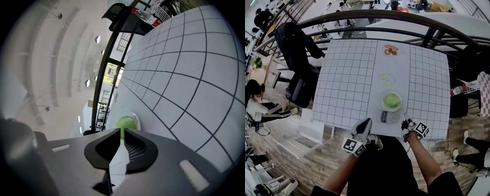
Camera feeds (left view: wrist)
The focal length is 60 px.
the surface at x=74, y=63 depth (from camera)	280 cm
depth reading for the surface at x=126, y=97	37 cm
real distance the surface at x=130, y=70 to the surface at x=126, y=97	20 cm
